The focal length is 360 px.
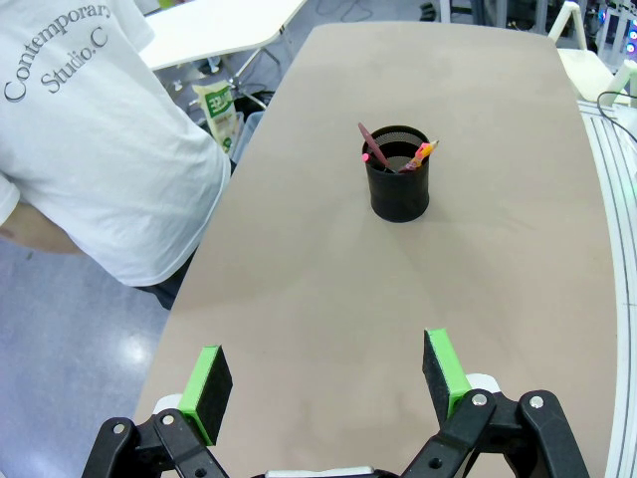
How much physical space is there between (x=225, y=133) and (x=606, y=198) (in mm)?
1714

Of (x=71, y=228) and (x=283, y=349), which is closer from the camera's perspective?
(x=283, y=349)

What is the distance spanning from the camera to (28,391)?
1572 millimetres

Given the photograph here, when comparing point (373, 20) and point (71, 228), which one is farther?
point (373, 20)

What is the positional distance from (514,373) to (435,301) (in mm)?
130

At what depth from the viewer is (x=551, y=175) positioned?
1.512 feet

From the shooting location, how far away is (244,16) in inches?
38.57

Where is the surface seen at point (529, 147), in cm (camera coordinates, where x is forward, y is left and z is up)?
(49.4, -32.9, 15.7)

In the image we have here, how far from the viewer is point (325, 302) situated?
44.8 cm

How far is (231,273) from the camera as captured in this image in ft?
1.642

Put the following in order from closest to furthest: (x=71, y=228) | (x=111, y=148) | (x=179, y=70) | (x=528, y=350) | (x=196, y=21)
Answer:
(x=528, y=350), (x=111, y=148), (x=71, y=228), (x=196, y=21), (x=179, y=70)

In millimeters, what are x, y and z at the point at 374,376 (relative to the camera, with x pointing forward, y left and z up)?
(390, -61, -147)

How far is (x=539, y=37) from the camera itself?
0.637 metres

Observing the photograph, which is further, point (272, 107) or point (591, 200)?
point (272, 107)

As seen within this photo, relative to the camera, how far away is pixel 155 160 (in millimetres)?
552

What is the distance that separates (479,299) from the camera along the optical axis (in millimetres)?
404

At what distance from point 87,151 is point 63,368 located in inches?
70.97

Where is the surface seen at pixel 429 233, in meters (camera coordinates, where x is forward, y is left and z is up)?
(0.463, -0.143, 0.018)

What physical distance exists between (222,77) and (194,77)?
0.387 meters

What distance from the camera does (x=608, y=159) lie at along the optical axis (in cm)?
59.2

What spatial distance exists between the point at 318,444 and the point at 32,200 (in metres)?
0.560

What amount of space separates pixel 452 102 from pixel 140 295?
170.3 centimetres

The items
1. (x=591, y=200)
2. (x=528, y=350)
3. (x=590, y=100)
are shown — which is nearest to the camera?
(x=528, y=350)
